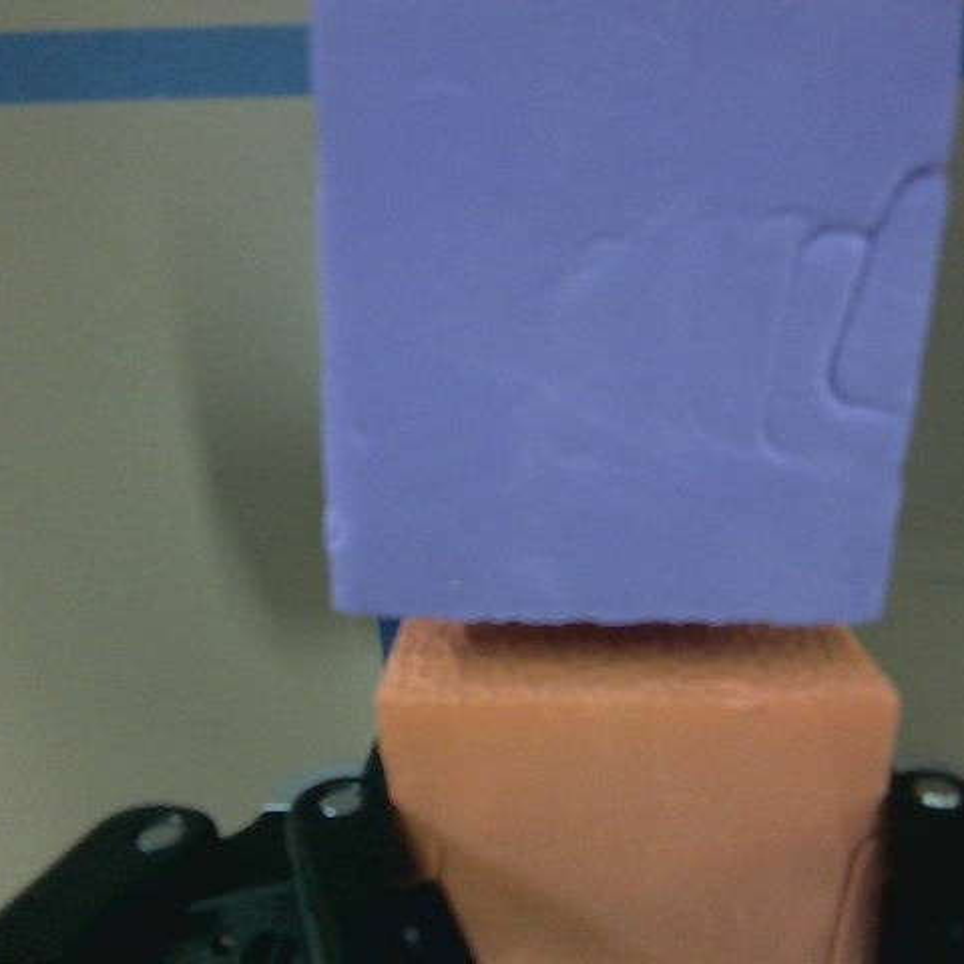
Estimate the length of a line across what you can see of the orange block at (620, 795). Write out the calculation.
True span ≈ 5.5 cm
Opposite edges: (388, 791), (880, 800)
Apparent span = √((880 − 388)² + (800 − 791)²) = 492 px
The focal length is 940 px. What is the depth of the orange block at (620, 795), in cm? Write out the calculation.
Distance from the camera = focal length × true span ÷ apparent span = 940 × 5.5 ÷ 492 = 10.5 cm
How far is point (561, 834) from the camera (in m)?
0.108
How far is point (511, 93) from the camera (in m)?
0.082
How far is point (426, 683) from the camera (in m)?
0.106
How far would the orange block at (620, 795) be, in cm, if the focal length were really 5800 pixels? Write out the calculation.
Distance from the camera = focal length × true span ÷ apparent span = 5800 × 5.5 ÷ 492 = 64.8 cm
